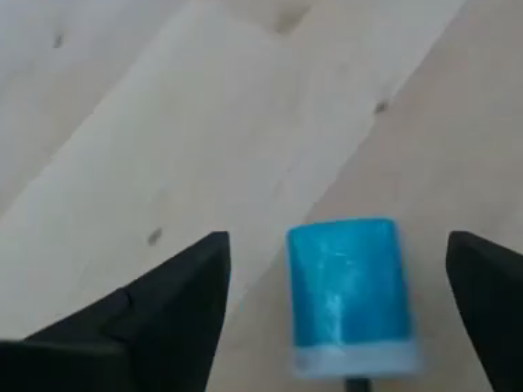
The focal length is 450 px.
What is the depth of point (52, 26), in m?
0.19
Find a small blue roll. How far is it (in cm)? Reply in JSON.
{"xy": [351, 290], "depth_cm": 10.1}
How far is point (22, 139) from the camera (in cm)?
16.9
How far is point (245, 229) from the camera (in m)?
0.14
